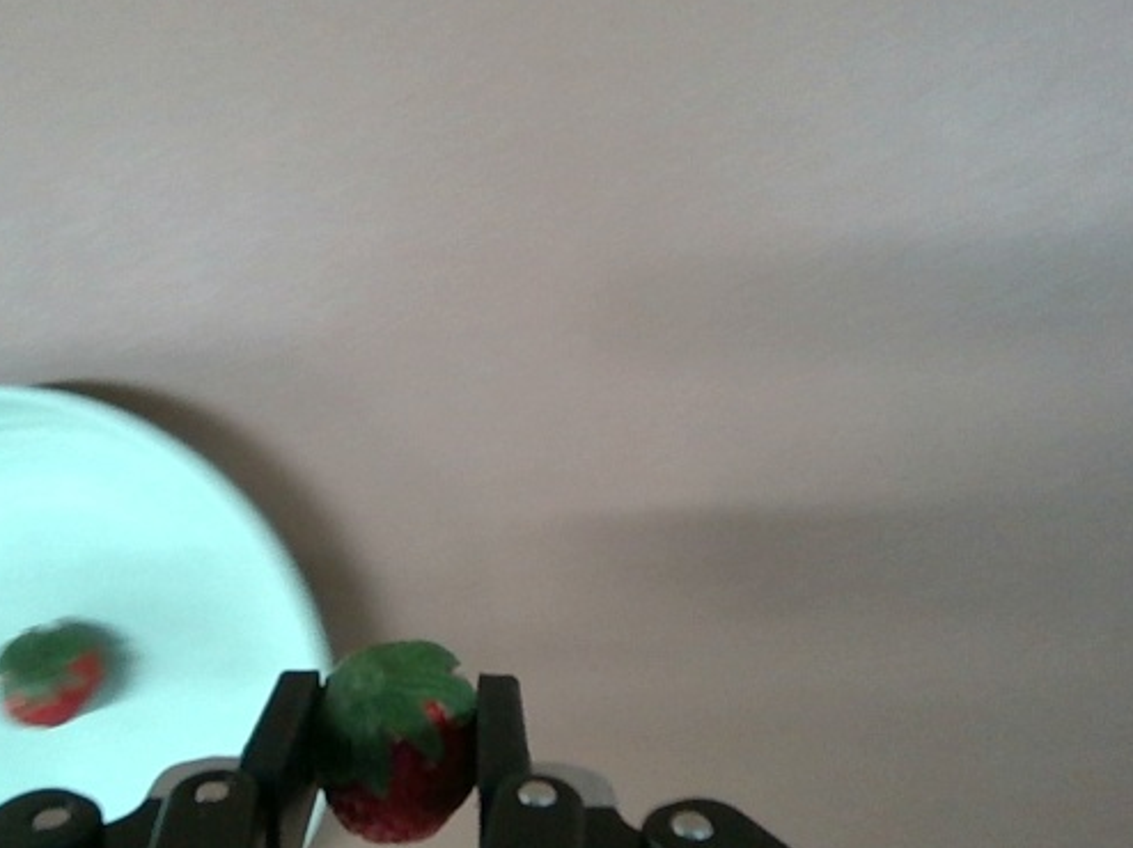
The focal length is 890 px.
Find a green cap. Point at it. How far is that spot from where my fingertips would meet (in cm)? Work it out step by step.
Where the fingertips would meet: pixel (396, 758), depth: about 16.4 cm
Green cap: pixel (391, 734), depth: about 13.9 cm
Ahead = object depth - fingertip depth = 13.9 - 16.4 = -2.5 cm
Right of the fingertips: about 0.1 cm
Down from the fingertips: about -1.3 cm
Total distance = sqrt(ahead^2 + right^2 + down^2) = sqrt((-2.5)^2 + 0.1^2 + (-1.3)^2) = 2.8 cm
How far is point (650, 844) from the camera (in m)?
0.11
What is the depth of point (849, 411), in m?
0.26
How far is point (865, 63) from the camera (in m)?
0.24
